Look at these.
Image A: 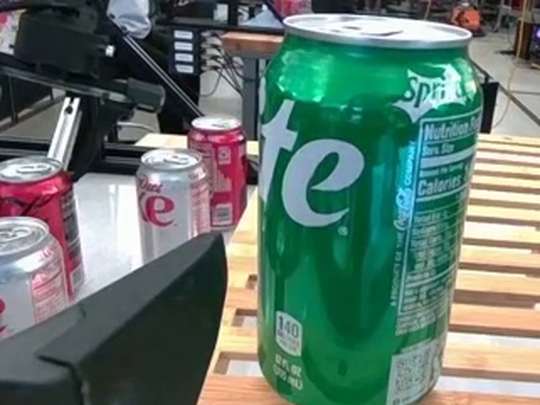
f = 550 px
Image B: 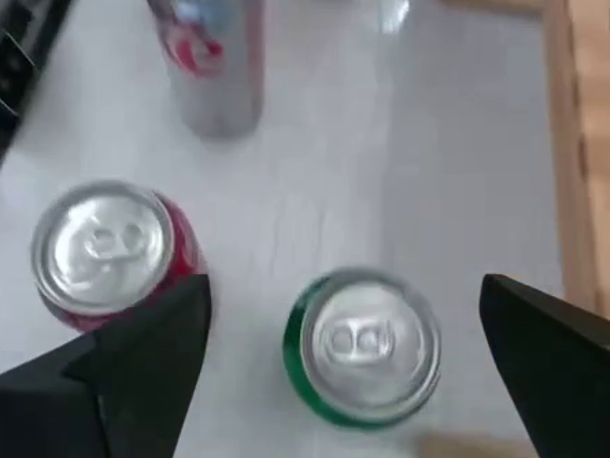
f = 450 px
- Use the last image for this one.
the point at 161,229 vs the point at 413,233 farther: point at 413,233
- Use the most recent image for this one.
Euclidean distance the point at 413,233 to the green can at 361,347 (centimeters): 17.2
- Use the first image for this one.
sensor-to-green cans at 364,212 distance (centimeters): 14.6
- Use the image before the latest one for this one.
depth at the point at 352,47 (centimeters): 13.6
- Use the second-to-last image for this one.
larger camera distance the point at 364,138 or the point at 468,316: point at 468,316
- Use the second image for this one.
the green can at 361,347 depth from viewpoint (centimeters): 16.9
